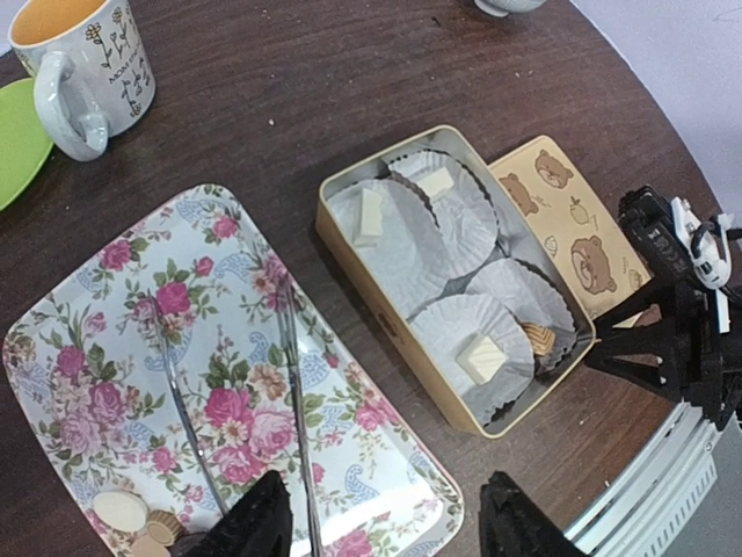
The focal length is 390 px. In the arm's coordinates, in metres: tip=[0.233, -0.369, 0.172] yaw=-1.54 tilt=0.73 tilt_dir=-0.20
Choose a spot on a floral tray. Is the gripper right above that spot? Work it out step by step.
Floral tray: pixel (81, 359)
Where the gripper would land: (334, 437)
Gap right in the picture ≈ -0.180 m
Gap up in the picture ≈ 0.037 m
Picture right, in the arm's axes = (cos(yaw), sin(yaw)) = (cos(-1.54), sin(-1.54)) = (0.031, -1.000)
Picture up, in the arm's axes = (-sin(yaw), cos(yaw)) = (1.000, 0.031)
Move = gap right × picture right + gap up × picture up = -0.180 × (0.031, -1.000) + 0.037 × (1.000, 0.031) = (0.031, 0.181) m
Goal = tip + move = (0.233, -0.369) + (0.031, 0.181) = (0.264, -0.188) m
Distance to move = √(0.031² + 0.181²) = 0.184 m
Lined up (within 0.02 m)? 0.184 ≥ 0.02, so no
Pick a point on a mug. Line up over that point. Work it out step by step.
Mug: pixel (81, 46)
Where the gripper would land: (334, 437)
Gap right in the picture ≈ -0.185 m
Gap up in the picture ≈ 0.214 m
Picture right, in the arm's axes = (cos(yaw), sin(yaw)) = (cos(-1.54), sin(-1.54)) = (0.031, -1.000)
Picture up, in the arm's axes = (-sin(yaw), cos(yaw)) = (1.000, 0.031)
Move = gap right × picture right + gap up × picture up = -0.185 × (0.031, -1.000) + 0.214 × (1.000, 0.031) = (0.208, 0.192) m
Goal = tip + move = (0.233, -0.369) + (0.208, 0.192) = (0.441, -0.177) m
Distance to move = √(0.208² + 0.192²) = 0.283 m
Already lined up (within 0.02 m)? 0.283 ≥ 0.02, so no
